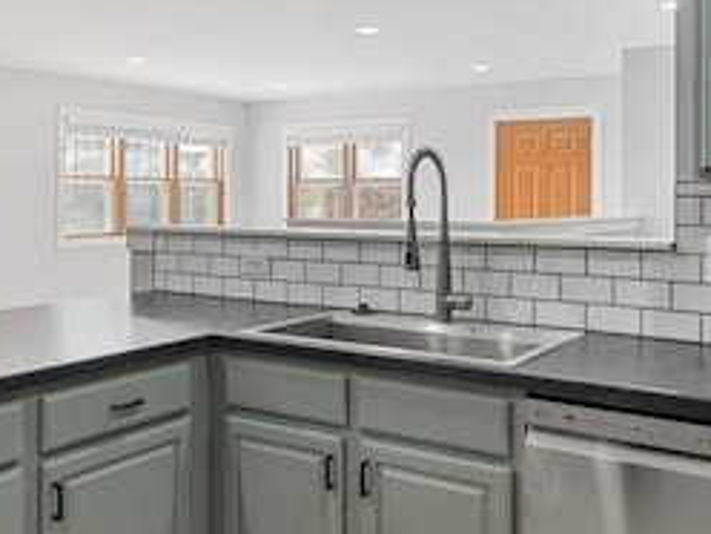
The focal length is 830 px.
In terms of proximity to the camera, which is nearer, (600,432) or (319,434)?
(600,432)

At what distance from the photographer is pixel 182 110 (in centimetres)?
844

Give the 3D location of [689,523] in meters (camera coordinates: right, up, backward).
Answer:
(0.65, -0.50, -1.68)

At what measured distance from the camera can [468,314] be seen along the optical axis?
8.39 feet

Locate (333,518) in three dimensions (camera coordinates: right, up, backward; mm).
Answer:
(-59, -632, -2158)

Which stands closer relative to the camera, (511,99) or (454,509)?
(454,509)

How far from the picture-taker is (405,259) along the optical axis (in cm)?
263

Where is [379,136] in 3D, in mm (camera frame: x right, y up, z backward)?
(242, 1381, -8560)

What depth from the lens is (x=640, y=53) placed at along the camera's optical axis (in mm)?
5975

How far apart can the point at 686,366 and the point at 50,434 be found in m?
1.47

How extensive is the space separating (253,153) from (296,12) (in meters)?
4.55

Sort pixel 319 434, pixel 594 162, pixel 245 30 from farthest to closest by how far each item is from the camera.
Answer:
pixel 594 162 > pixel 245 30 > pixel 319 434

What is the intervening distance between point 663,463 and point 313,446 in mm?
864

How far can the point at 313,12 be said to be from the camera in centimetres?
494

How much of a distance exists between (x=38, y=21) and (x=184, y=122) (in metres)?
3.46

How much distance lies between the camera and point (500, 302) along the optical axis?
8.27 ft

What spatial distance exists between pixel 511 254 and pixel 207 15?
10.5 ft

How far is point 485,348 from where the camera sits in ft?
8.15

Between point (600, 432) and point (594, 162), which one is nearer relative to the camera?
point (600, 432)

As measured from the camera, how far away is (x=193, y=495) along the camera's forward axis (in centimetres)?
231

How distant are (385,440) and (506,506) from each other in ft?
1.07

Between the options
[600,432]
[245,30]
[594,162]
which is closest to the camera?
[600,432]

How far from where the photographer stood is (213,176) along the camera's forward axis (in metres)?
9.02
